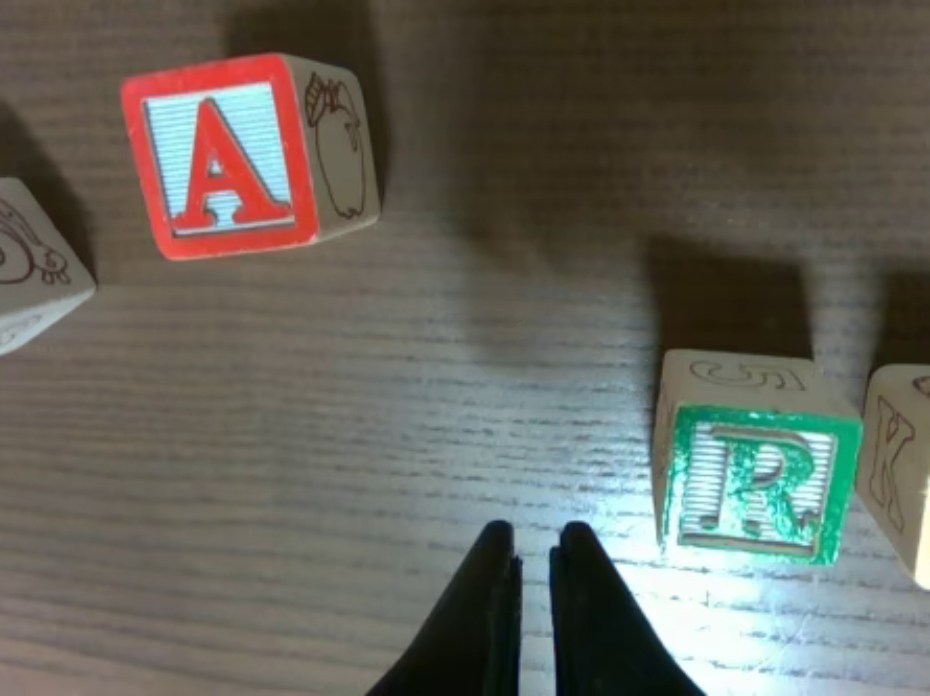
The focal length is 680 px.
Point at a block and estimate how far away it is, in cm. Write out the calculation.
Location: (247, 128)
Edge pixels: (139, 170), (368, 137)
Size in the image = √((368 - 139)² + (170 - 137)²) = 231 px
Physical size ≈ 4.0 cm
Distance from the camera = focal length · physical size / size in the image = 680 · 4.0 / 231 = 11.8 cm
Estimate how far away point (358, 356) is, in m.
0.148
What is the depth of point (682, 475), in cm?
11.3
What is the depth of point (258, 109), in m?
0.106
